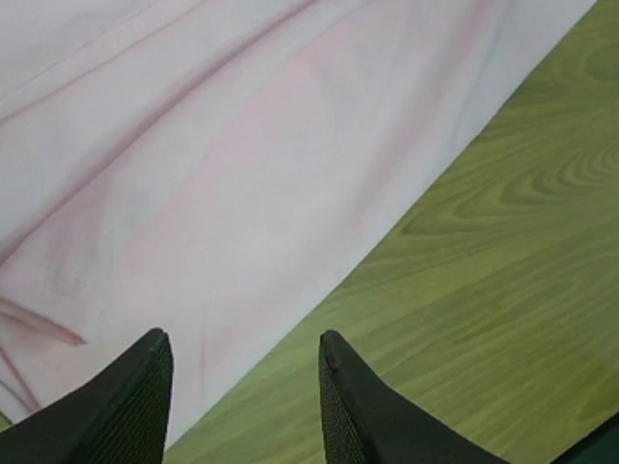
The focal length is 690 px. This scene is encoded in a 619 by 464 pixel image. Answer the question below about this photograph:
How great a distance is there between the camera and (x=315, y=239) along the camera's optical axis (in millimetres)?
332

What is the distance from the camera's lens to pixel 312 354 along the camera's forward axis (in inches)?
13.23

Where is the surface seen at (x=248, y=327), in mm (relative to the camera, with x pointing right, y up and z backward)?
(-27, -43, -306)

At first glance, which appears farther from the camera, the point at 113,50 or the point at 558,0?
the point at 558,0

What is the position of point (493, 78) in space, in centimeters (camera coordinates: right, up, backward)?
(11.0, 9.2, -42.2)

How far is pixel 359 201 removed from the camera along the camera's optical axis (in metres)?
0.35

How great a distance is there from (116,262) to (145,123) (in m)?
0.06

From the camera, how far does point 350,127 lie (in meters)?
0.35

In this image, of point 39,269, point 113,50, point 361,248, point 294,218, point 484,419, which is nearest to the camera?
point 39,269

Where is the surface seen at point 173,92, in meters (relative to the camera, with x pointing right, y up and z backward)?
(-0.057, 0.058, -0.286)

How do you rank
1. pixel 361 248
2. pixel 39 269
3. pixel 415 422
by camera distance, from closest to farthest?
pixel 415 422 < pixel 39 269 < pixel 361 248

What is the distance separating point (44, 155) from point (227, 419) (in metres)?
0.14

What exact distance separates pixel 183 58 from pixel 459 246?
20.2cm

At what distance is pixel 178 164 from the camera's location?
28.3cm

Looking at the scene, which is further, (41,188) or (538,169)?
(538,169)

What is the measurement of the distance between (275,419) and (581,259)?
0.914ft

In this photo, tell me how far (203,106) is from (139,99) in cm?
2.8

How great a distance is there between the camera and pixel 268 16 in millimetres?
318

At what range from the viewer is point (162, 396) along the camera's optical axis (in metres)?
0.13

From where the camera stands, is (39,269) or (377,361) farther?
(377,361)

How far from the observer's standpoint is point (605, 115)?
51.8 cm

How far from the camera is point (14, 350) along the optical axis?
24.3cm

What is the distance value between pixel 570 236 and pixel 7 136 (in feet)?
1.25
